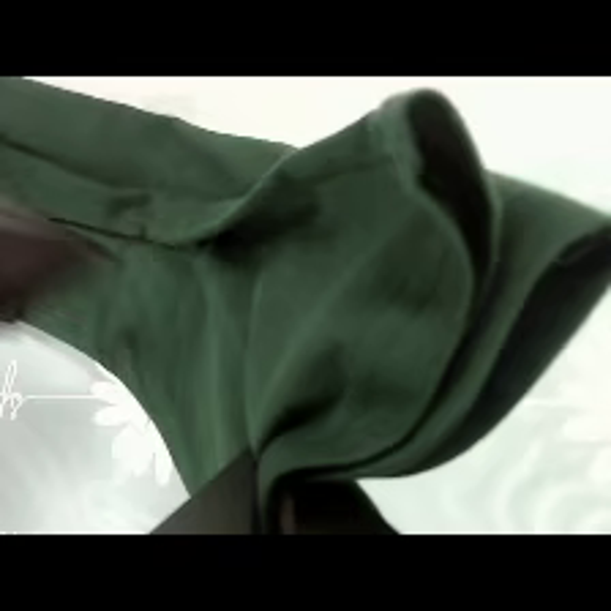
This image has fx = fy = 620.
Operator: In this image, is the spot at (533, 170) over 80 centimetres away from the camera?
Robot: no
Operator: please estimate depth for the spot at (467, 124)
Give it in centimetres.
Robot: 36.3 centimetres
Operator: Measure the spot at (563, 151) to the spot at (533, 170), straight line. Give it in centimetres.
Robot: 1.7 centimetres
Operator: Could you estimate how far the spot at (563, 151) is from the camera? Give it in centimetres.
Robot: 34.8 centimetres
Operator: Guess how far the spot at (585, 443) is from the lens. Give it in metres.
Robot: 0.357 metres
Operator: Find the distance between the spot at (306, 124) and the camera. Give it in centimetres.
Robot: 39.4 centimetres
